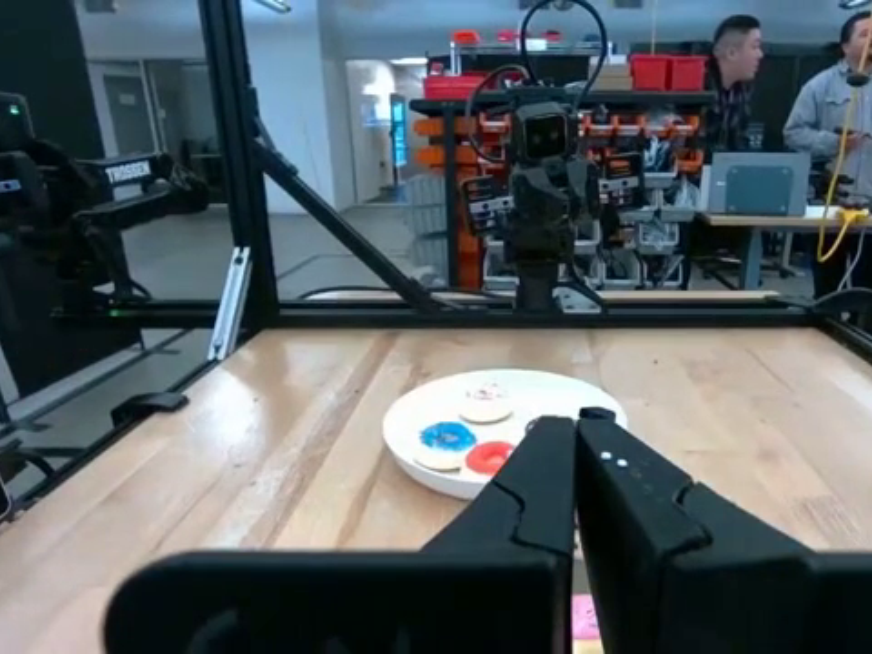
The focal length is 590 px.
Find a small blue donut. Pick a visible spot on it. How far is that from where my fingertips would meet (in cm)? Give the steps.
Where the fingertips would meet: at (572, 429), depth ≈ 10.9 cm
Small blue donut: at (449, 436), depth ≈ 45.5 cm
Forward = object depth − fingertip depth = 45.5 − 10.9 = 34.6 cm
Right of the fingertips ≈ -6.2 cm
Down from the fingertips ≈ 6.4 cm
Total distance = √(forward² + right² + down²) = √(34.6² + (-6.2)² + 6.4²) = 35.7 cm
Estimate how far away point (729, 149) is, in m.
2.430
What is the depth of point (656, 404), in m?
0.533
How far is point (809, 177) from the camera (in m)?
2.342
